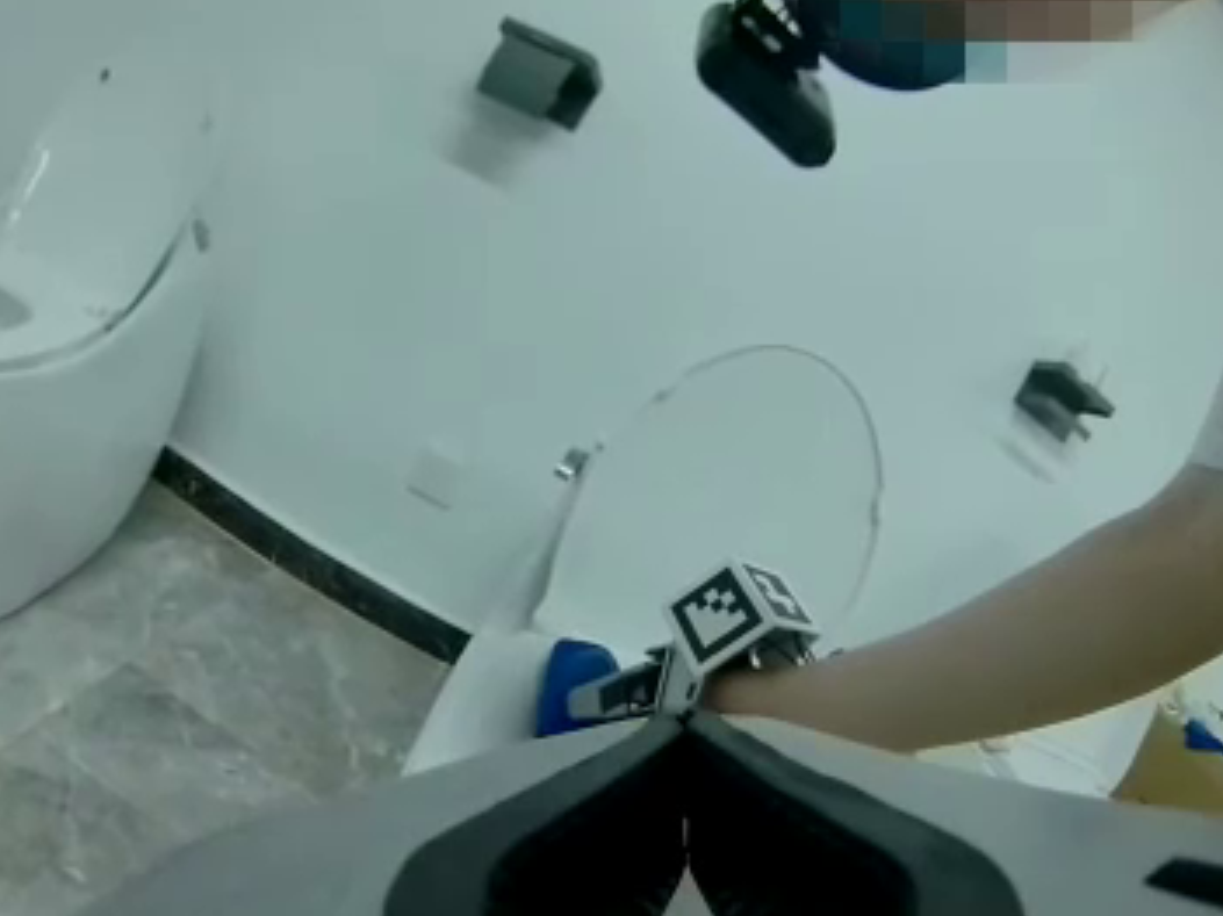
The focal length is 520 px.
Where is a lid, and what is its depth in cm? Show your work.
Location: (754, 458)
Opposite edges: (590, 463), (871, 557)
Span in pixels = sqrt((871 - 590)^2 + (557 - 463)^2) = 296 px
Physical span: about 35.4 cm
Distance = focal length * physical span / span in pixels = 520 * 35.4 / 296 = 62.2 cm
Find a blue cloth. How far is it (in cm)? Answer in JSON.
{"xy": [573, 663], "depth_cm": 44.4}
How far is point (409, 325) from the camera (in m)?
0.862
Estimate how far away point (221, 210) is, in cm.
80.3
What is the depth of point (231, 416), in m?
0.884
